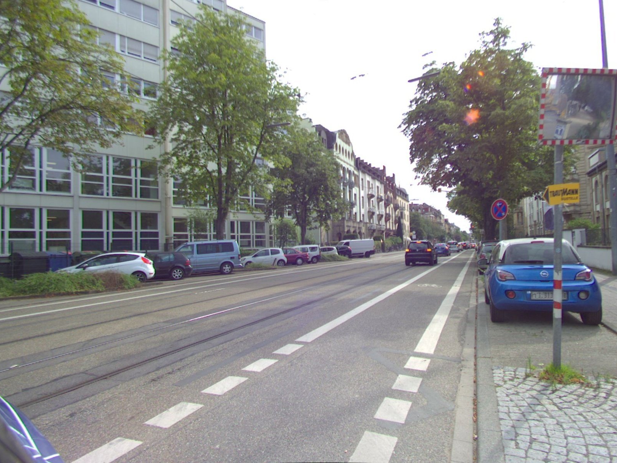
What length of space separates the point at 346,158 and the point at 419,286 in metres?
52.2

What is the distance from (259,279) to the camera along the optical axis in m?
23.2

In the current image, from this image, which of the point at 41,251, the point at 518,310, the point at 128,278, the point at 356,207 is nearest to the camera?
the point at 518,310

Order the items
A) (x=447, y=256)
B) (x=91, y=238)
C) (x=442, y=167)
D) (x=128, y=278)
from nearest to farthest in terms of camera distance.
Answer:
(x=128, y=278)
(x=91, y=238)
(x=442, y=167)
(x=447, y=256)

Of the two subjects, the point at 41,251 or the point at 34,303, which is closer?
the point at 34,303

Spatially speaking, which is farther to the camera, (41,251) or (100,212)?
(100,212)

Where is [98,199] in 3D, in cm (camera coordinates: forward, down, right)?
(2856, -227, -1518)

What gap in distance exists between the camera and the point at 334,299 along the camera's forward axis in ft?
39.7

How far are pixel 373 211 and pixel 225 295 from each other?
65.5 m

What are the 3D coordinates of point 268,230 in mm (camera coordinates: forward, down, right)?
(41627, -101, -4281)

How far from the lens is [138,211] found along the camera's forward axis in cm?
2815

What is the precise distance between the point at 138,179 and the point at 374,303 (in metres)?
23.1

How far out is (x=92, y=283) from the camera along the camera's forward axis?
14730 millimetres

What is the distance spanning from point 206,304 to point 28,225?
76.9 feet

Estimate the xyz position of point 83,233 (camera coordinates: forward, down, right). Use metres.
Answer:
(26.00, 0.13, -14.74)

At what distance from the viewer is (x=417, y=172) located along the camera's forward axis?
3577 cm

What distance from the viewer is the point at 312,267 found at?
33.8m

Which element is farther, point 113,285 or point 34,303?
point 113,285

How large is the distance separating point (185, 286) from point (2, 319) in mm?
9985

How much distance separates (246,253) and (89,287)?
2576 centimetres

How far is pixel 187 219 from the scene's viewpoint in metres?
34.4

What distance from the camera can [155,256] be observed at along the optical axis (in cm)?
2877

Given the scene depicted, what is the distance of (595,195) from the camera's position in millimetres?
36823
